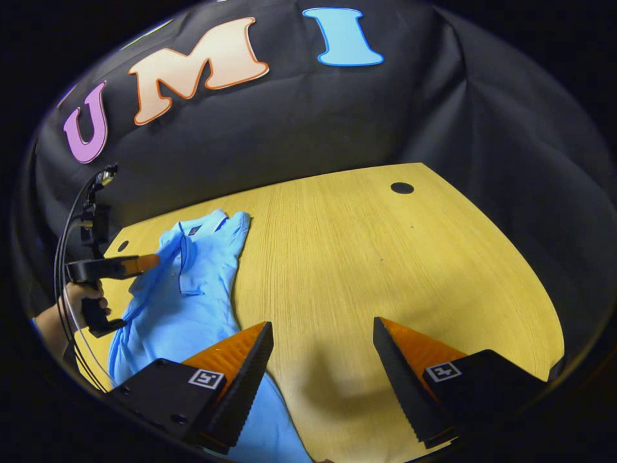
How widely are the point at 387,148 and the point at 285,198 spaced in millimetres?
326

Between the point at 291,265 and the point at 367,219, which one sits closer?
the point at 291,265

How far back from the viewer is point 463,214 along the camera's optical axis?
32.0 centimetres

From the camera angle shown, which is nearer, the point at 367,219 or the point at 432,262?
the point at 432,262

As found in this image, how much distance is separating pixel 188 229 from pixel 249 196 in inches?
7.48

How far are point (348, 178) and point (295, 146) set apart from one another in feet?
0.534

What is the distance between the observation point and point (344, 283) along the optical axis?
10.75 inches

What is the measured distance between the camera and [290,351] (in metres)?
0.209

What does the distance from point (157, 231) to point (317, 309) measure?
538 millimetres

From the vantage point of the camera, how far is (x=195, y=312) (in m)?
0.268

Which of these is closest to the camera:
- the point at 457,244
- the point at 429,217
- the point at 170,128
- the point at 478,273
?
the point at 478,273

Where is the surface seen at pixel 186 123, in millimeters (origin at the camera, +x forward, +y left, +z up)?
(375, 309, 306)

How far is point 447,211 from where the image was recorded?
337 mm

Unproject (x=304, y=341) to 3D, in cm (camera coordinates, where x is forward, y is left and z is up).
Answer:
(21.7, 0.7, -15.1)

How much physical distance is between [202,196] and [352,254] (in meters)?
0.479

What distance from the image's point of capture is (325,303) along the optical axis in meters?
0.255

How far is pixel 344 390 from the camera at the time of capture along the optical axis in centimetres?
15.8

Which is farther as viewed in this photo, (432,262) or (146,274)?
(146,274)

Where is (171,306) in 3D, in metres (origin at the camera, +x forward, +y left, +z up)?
(0.280, 0.245, -0.146)

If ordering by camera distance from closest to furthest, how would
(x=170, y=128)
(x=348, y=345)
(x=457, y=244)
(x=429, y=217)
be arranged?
(x=348, y=345) < (x=457, y=244) < (x=429, y=217) < (x=170, y=128)

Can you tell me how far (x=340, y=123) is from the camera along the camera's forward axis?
0.441m

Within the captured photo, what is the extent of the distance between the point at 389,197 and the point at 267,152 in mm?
322

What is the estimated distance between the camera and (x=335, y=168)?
21.20 inches
